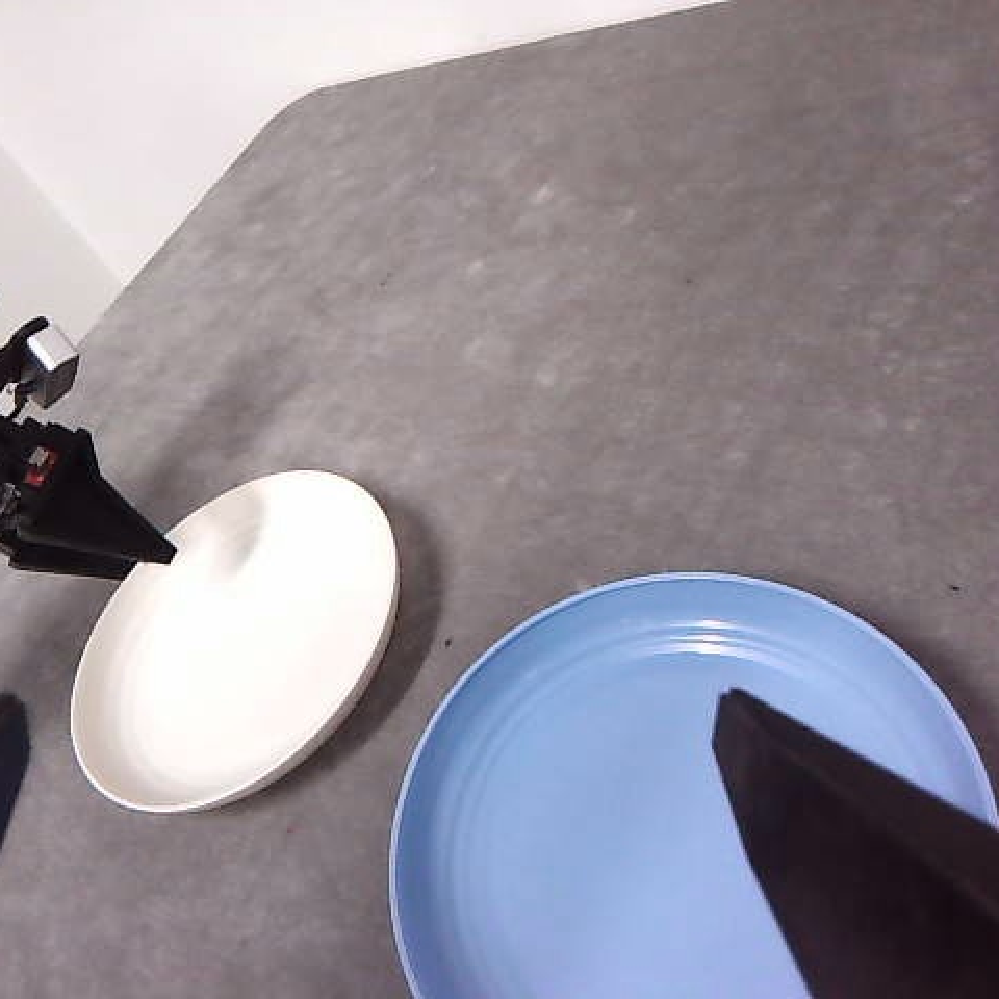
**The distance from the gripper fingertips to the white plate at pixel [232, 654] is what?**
About 38.3 cm.

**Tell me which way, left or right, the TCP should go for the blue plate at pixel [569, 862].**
Right.

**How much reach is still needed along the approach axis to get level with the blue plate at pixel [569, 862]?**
About 16.5 cm.

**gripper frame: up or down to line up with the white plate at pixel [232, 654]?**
Down.

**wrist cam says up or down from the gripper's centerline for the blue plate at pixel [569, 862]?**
Down.

